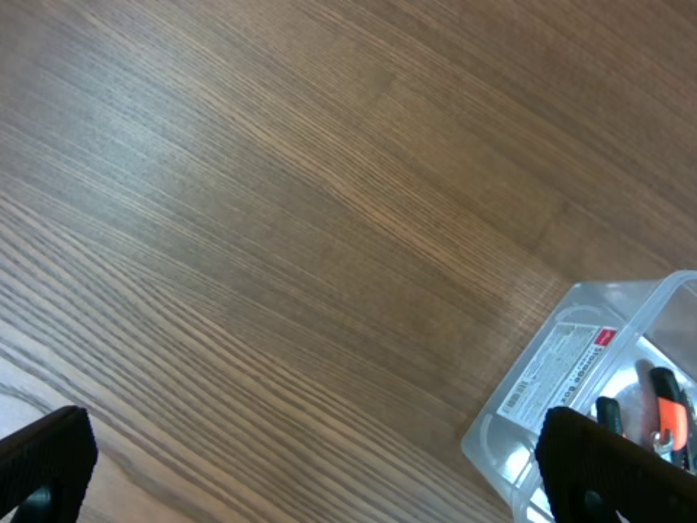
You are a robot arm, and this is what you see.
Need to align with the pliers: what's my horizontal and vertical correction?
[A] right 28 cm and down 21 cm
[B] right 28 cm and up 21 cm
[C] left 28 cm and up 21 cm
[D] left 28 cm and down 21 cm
[A]
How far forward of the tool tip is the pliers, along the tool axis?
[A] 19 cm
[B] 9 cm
[A]
